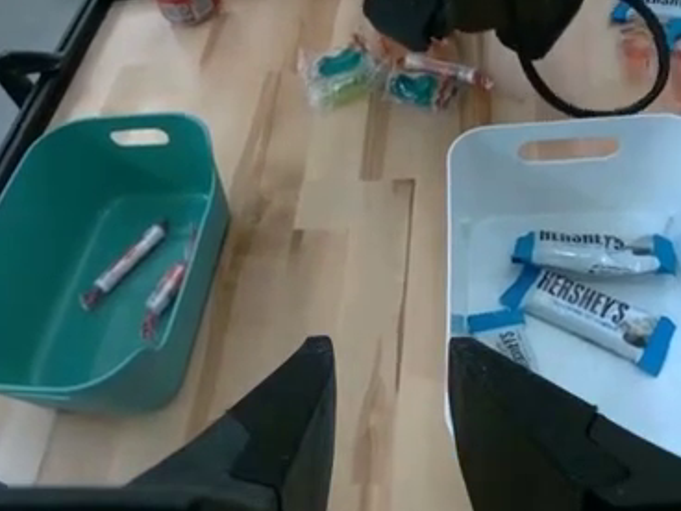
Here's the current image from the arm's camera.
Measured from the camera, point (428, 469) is 33 centimetres away.
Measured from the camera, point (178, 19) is 61 centimetres away.
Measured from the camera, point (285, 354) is 39 centimetres away.
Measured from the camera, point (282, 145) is 49 centimetres away.
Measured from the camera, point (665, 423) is 31 centimetres away.
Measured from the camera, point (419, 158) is 46 centimetres away.
